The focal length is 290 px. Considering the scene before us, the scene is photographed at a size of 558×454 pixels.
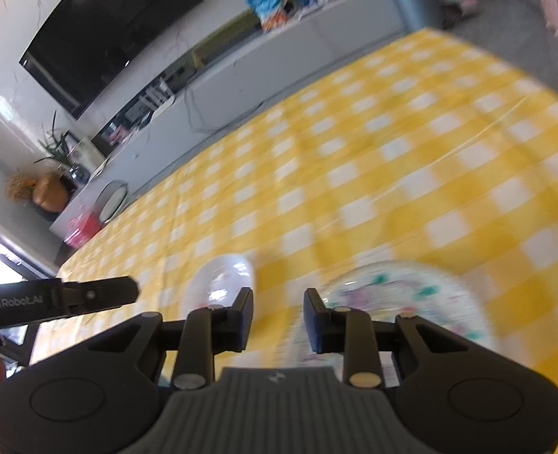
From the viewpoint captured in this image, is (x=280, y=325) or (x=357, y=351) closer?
(x=357, y=351)

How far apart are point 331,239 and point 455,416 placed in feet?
0.76

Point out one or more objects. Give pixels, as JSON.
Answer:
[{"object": "clear glass plate", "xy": [403, 295]}]

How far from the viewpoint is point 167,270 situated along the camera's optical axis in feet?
1.29

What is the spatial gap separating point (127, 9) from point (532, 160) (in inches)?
76.80

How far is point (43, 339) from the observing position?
0.57 m

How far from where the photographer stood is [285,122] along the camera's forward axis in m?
0.45

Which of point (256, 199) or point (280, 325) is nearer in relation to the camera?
point (280, 325)

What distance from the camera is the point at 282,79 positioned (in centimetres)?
154.4

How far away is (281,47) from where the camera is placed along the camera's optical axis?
4.619 ft

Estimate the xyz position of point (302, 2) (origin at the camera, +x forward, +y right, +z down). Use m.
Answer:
(1.386, 0.138, -1.306)

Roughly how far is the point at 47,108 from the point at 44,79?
28.0 centimetres

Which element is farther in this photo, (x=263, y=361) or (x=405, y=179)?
(x=405, y=179)

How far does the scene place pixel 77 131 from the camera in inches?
72.63

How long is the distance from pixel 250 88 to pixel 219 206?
1.38m

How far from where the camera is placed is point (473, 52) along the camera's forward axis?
1.004ft

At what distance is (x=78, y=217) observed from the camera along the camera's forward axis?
83.10 inches

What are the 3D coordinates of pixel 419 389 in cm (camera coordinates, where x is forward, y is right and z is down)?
(5.1, 2.9, 3.4)
